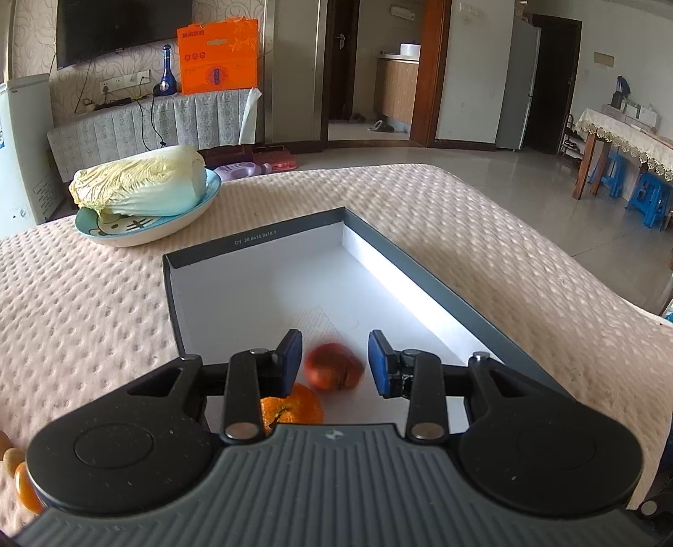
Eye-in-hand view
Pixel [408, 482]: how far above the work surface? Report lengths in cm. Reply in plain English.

Pixel [408, 482] is 11.9 cm above the work surface.

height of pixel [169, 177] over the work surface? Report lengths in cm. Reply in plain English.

Measured up from the work surface, pixel [169, 177] is at 6.2 cm.

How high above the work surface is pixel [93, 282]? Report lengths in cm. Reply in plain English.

Pixel [93, 282] is 0.0 cm above the work surface.

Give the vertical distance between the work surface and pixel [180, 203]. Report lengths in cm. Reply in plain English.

Pixel [180, 203] is 2.9 cm above the work surface.

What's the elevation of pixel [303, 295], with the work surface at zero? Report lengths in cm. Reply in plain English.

Relative to the work surface, the height of pixel [303, 295] is 0.0 cm.

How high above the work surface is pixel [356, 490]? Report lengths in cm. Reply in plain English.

Pixel [356, 490] is 11.9 cm above the work surface.

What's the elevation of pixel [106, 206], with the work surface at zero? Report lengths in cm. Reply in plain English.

Pixel [106, 206] is 3.7 cm above the work surface.

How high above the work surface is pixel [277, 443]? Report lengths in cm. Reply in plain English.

Measured up from the work surface, pixel [277, 443] is at 11.6 cm.

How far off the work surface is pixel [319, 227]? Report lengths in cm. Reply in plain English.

Measured up from the work surface, pixel [319, 227] is at 2.9 cm.

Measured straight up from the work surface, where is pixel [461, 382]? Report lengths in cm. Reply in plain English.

Measured up from the work surface, pixel [461, 382] is at 9.4 cm.

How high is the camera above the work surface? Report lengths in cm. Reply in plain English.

The camera is 17.7 cm above the work surface.

